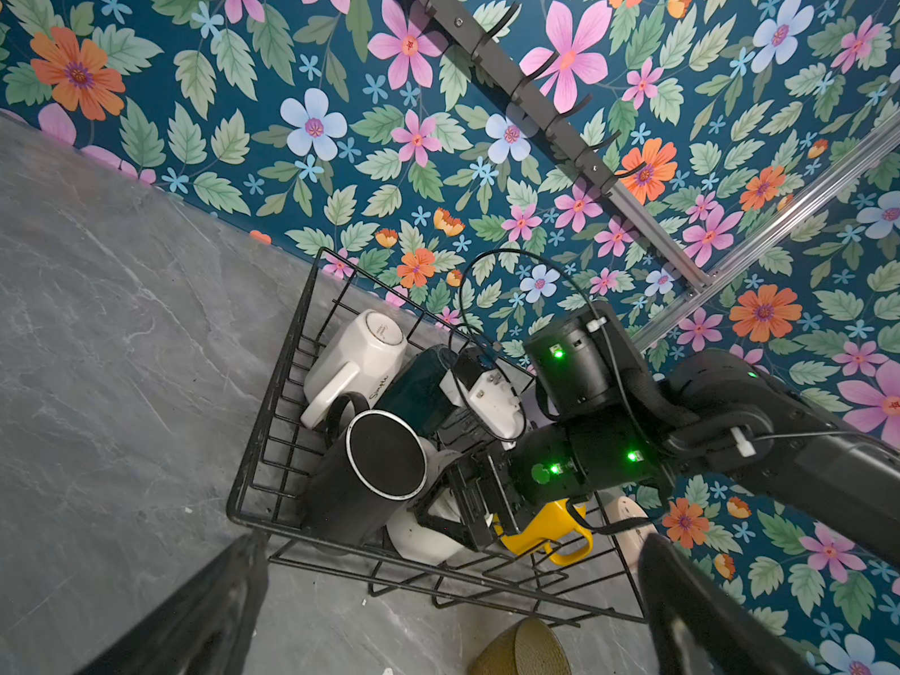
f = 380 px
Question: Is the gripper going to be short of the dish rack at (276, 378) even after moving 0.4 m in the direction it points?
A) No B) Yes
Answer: A) No

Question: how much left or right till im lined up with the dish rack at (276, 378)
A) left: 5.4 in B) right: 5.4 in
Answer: A) left: 5.4 in

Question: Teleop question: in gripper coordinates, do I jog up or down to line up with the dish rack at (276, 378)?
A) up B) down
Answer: B) down

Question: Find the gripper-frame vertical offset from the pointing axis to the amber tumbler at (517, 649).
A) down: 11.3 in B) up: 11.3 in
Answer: A) down: 11.3 in

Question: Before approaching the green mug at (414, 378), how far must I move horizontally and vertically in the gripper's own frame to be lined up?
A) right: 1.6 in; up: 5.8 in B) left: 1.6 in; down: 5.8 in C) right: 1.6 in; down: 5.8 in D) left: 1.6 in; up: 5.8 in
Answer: B) left: 1.6 in; down: 5.8 in

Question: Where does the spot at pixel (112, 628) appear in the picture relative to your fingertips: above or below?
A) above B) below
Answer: B) below

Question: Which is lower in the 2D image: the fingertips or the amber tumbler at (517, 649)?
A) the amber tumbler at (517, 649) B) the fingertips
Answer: A) the amber tumbler at (517, 649)

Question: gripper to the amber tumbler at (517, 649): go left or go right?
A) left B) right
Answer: B) right

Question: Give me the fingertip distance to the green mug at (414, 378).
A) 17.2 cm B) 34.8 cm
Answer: B) 34.8 cm

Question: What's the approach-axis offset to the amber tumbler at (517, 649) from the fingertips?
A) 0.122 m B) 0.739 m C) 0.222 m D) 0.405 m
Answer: A) 0.122 m

